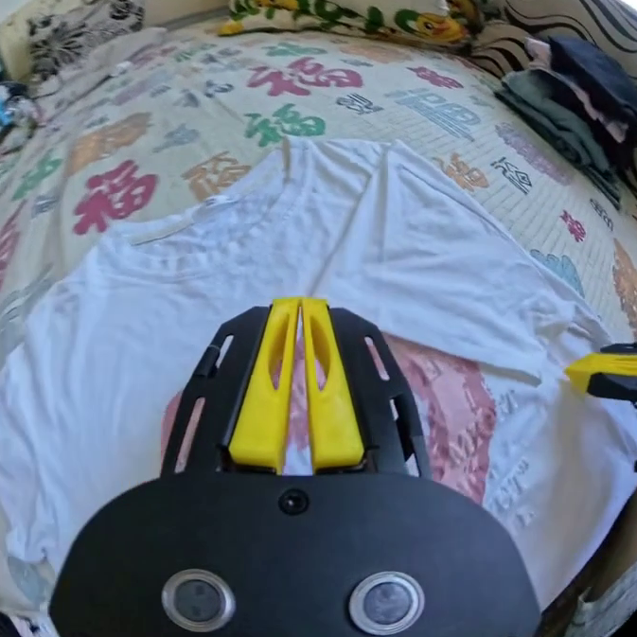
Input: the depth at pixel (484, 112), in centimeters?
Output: 44.8cm
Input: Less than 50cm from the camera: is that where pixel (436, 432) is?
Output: yes
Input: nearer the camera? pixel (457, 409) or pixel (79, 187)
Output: pixel (457, 409)
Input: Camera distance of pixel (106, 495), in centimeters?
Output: 18.9cm
